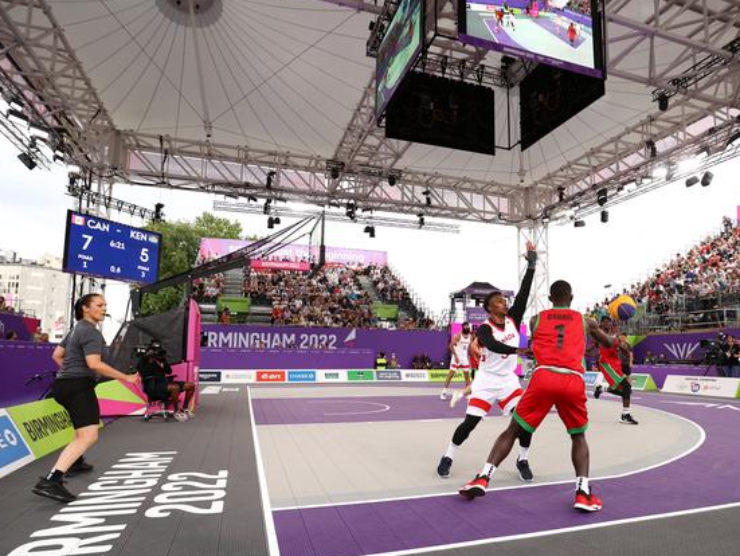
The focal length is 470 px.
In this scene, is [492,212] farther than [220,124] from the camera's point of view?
Yes

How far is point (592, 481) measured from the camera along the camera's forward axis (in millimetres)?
4809

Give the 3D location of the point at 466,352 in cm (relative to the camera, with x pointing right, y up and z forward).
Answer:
(260, -203, 1270)

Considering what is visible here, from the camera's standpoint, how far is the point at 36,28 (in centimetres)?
1149

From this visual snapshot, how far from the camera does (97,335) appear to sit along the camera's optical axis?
4178mm

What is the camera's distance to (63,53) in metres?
12.8

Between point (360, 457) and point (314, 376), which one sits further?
point (314, 376)

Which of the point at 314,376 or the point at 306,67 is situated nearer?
the point at 306,67

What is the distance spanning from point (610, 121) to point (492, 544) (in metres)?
17.4

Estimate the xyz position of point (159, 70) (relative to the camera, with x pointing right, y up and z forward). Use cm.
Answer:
(-625, 611, 1388)

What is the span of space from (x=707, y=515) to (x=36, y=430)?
715cm

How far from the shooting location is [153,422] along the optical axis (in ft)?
27.5

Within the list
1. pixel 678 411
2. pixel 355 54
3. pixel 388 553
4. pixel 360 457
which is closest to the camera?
pixel 388 553

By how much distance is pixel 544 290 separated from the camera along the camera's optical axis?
23539mm

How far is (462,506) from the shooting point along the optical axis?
3.93 meters

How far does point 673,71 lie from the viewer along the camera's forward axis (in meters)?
14.7

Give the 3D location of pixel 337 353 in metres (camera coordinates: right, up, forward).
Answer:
(-1.55, -3.62, 21.99)

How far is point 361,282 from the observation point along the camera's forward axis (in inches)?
1349

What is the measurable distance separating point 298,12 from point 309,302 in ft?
58.8

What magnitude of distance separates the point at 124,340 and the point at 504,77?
12.4 metres

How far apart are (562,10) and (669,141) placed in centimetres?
1162

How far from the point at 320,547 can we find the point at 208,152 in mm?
18045

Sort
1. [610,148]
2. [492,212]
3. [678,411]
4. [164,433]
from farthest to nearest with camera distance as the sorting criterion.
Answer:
[492,212]
[610,148]
[678,411]
[164,433]
